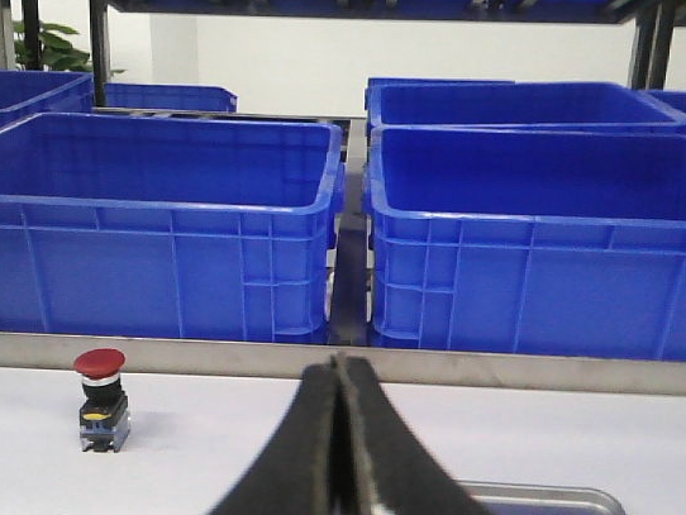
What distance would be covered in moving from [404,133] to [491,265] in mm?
309

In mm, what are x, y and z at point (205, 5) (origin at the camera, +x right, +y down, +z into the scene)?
(-509, -934, 2283)

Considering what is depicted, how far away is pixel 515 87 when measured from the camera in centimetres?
110.0

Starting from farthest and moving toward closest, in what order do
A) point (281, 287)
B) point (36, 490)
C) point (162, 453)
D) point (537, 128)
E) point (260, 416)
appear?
point (537, 128) → point (281, 287) → point (260, 416) → point (162, 453) → point (36, 490)

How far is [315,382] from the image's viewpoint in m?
0.104

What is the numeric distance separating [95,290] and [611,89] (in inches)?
35.57

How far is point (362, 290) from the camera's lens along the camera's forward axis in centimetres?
71.9

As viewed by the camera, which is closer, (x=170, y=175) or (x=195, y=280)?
(x=195, y=280)

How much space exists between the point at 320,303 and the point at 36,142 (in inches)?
18.83

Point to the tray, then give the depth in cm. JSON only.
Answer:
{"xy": [546, 511], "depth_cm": 45.2}

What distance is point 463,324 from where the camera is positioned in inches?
23.93

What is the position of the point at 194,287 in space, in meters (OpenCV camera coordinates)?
(-0.144, 0.029, 0.602)

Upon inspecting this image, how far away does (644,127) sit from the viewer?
2.713 ft

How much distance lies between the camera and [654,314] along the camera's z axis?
1.942 feet

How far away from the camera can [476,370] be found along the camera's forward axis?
61.4 cm

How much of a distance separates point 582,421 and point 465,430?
10.9cm

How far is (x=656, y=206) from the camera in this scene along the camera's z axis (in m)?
0.850

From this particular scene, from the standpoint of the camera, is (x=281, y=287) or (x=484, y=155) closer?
(x=281, y=287)
